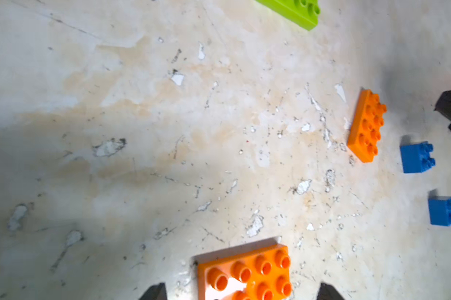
The blue brick seen at column 416, row 159 width?
A) 20 millimeters
B) 34 millimeters
Answer: B)
Of the two, the orange brick seen at column 243, row 282 and the blue brick seen at column 416, row 159, which is closest to the camera?
A) the blue brick
B) the orange brick
Answer: B)
